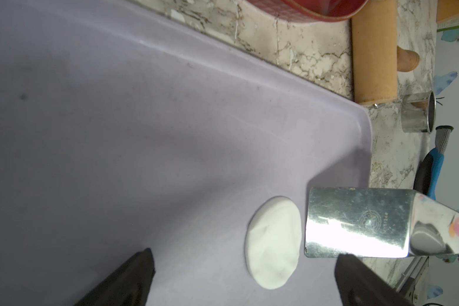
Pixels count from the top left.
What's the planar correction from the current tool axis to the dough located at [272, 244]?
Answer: Right 23 mm / down 42 mm
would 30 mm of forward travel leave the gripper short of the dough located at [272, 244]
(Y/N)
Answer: Y
